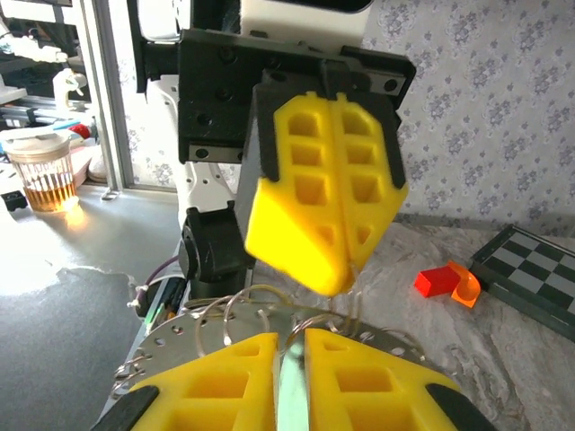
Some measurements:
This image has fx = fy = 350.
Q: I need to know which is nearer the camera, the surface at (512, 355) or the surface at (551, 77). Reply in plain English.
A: The surface at (512, 355), I think.
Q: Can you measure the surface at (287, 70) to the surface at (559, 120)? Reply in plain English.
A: They're about 74.7 cm apart.
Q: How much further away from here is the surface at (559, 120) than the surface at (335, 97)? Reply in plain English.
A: I'd say 53.7 cm.
